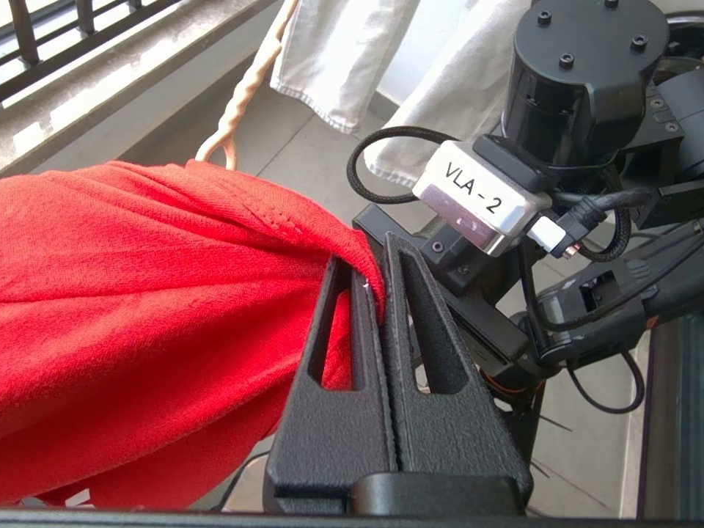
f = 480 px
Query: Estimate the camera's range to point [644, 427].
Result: 130.3 cm or so.
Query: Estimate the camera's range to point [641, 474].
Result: 124.0 cm or so.
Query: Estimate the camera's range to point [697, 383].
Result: 136.8 cm or so.
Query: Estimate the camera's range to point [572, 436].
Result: 124.7 cm or so.
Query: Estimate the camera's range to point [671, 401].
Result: 133.8 cm or so.
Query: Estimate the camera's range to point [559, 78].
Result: 20.1 cm or so.
